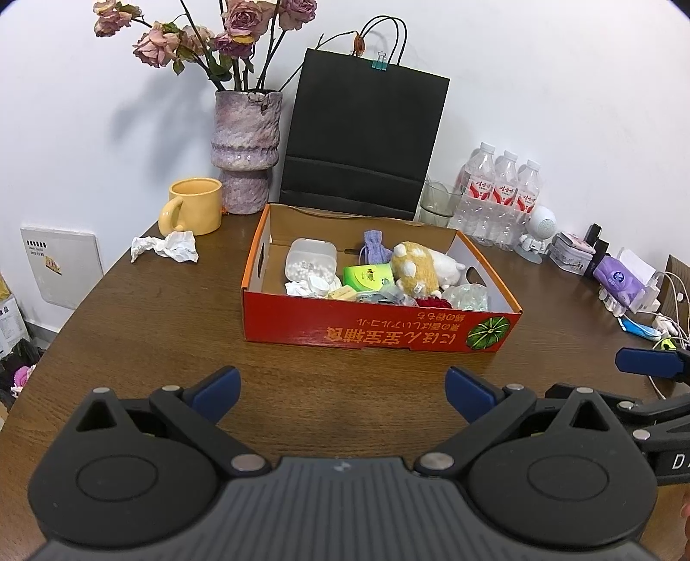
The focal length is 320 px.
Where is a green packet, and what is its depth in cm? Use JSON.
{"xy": [367, 276], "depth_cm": 42.9}
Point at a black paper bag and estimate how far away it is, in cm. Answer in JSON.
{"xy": [362, 143], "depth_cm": 51.9}
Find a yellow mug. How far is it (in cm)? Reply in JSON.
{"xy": [192, 212], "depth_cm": 48.0}
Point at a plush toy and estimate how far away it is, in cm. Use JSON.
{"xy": [416, 270], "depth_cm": 42.0}
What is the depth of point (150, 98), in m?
0.539
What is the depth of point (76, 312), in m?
0.314
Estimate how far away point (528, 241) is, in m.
0.693
